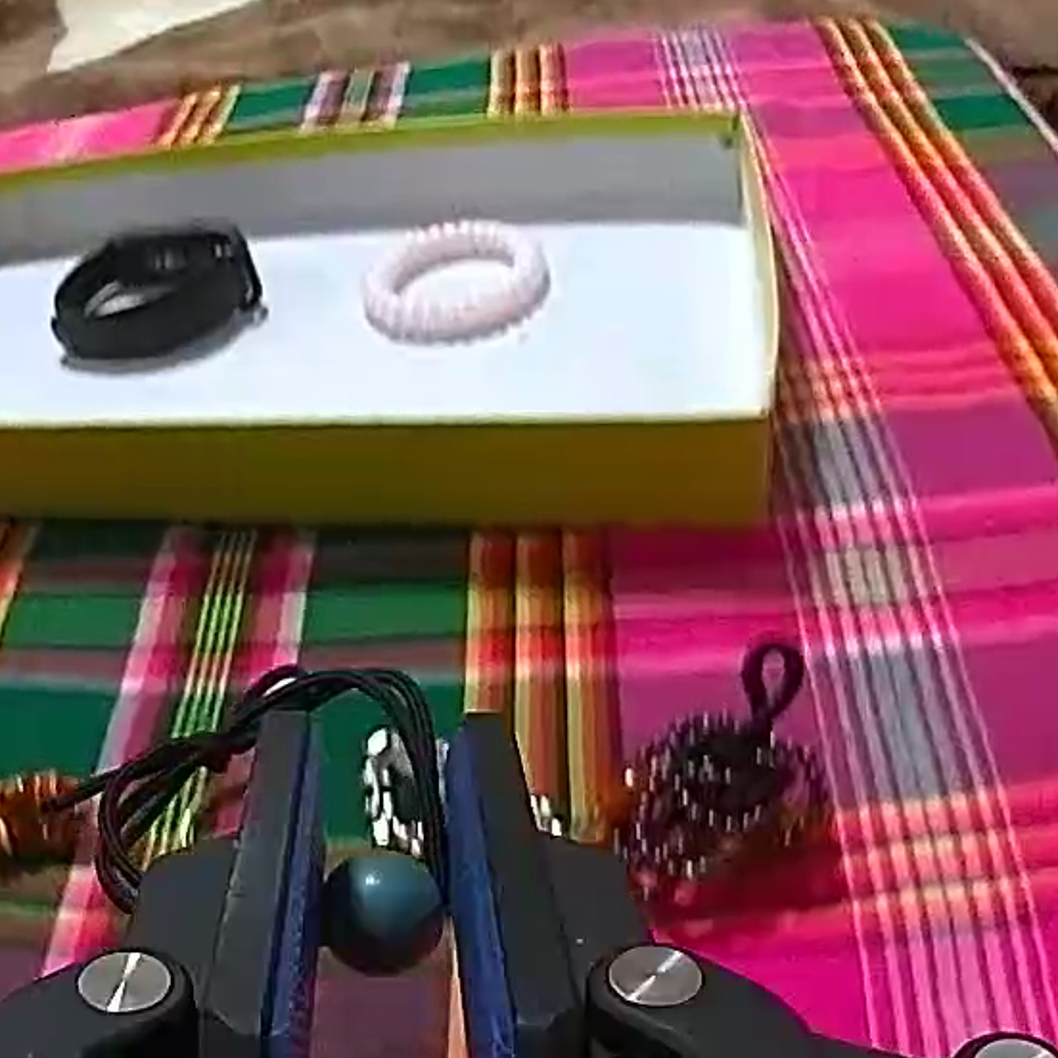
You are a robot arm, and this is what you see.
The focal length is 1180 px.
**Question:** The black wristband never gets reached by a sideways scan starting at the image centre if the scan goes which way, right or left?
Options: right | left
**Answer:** right

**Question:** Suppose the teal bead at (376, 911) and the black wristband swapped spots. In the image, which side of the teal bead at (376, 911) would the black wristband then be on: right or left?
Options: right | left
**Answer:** right

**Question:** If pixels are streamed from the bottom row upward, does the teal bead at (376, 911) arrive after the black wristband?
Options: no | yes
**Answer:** no

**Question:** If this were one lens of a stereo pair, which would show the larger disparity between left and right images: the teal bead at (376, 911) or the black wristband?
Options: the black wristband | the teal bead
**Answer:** the teal bead

